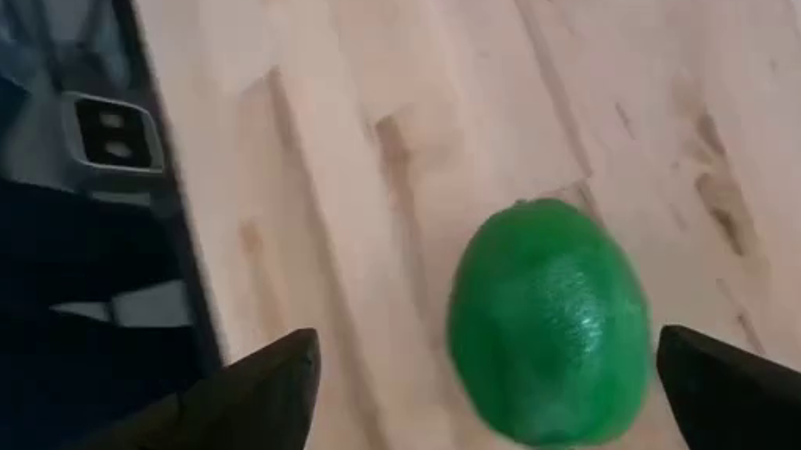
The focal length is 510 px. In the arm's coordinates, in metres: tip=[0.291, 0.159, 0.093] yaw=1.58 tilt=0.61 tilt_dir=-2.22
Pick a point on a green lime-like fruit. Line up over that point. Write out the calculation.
Green lime-like fruit: at (548, 329)
Where the gripper would land: (555, 323)
Error right in the image ~ -0.002 m
Error up in the image ~ -0.002 m
Image right, in the arm's axes = (cos(yaw), sin(yaw)) = (cos(1.58), sin(1.58)) = (-0.009, 1.000)
Image up, in the arm's axes = (-sin(yaw), cos(yaw)) = (-1.000, -0.009)
Move = error right * image right + error up * image up = -0.002 * (-0.009, 1.000) + (-0.002) * (-1.000, -0.009) = (0.002, -0.002) m
Target = tip + move = (0.291, 0.159) + (0.002, -0.002) = (0.293, 0.157) m
Length of the move = sqrt(0.002**2 + (-0.002)**2) = 0.003 m
Lined up before moving (within 0.02 m)? 0.003 < 0.02, so yes
